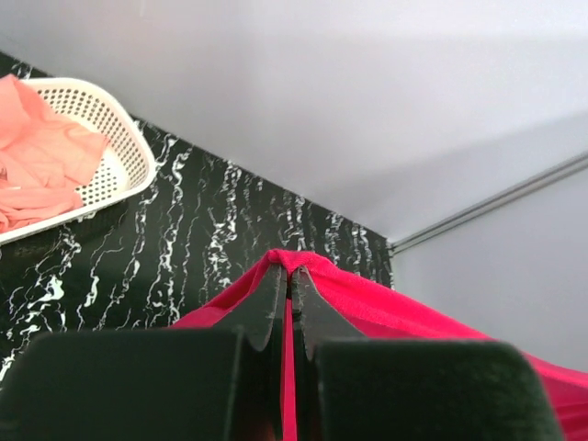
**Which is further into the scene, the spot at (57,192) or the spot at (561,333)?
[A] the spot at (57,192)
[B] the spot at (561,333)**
B

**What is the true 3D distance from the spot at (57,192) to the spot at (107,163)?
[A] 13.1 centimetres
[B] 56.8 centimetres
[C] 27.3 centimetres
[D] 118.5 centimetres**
A

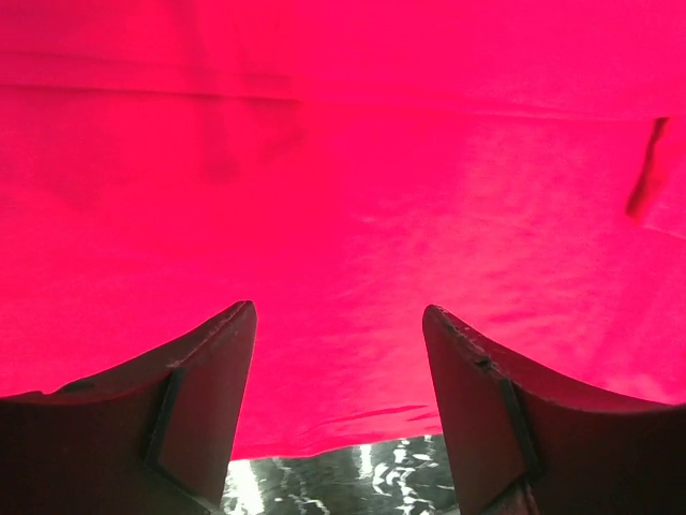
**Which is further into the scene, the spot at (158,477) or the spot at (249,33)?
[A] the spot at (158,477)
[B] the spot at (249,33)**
B

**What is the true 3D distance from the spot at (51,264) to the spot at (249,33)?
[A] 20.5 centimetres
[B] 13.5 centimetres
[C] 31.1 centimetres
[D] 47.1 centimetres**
B

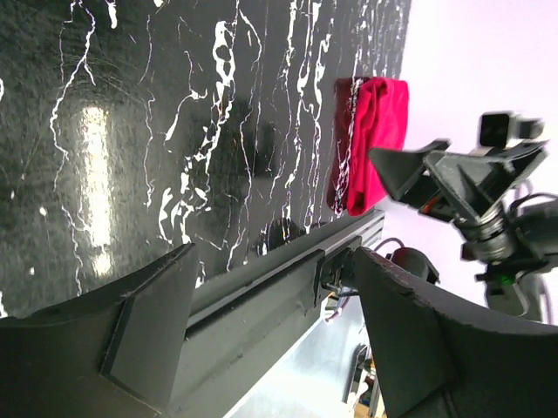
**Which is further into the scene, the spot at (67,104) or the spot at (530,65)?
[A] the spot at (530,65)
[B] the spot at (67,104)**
A

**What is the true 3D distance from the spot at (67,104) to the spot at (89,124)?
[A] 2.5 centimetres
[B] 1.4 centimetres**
B

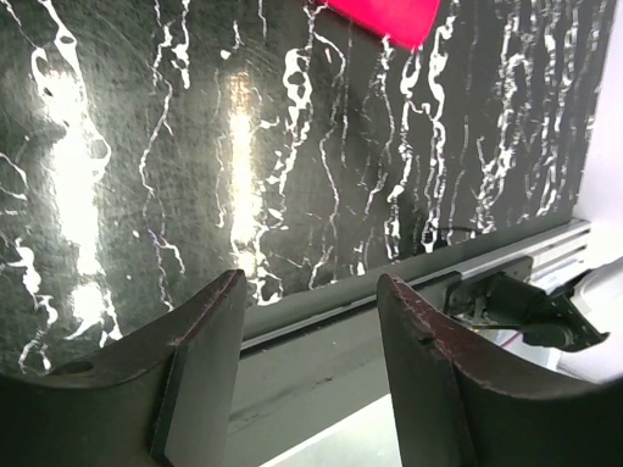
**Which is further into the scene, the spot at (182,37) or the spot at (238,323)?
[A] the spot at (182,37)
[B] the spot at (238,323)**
A

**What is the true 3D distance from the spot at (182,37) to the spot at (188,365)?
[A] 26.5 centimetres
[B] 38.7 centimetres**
A

